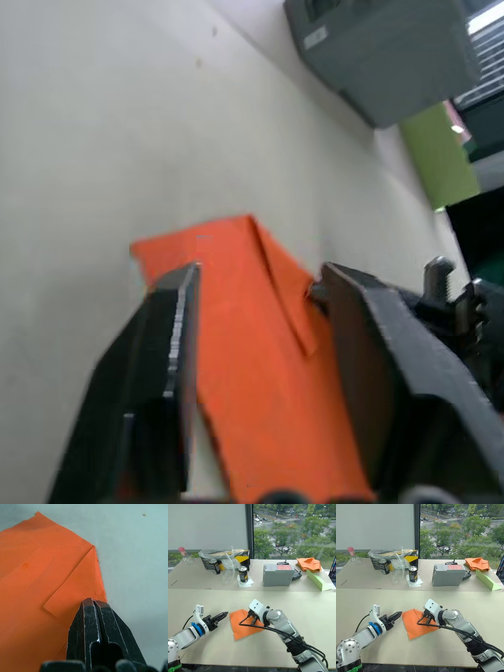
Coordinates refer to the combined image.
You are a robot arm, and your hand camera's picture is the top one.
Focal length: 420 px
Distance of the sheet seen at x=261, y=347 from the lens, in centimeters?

Roughly 16.4 centimeters

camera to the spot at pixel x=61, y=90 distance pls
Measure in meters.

Roughly 0.132 meters

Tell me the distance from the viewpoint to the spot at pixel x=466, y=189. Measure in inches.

Roughly 22.5 inches

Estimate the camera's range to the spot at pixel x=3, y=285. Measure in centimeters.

Roughly 9.7 centimeters

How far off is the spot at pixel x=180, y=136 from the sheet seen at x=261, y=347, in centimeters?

Roughly 9.5 centimeters

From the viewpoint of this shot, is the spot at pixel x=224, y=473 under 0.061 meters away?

No

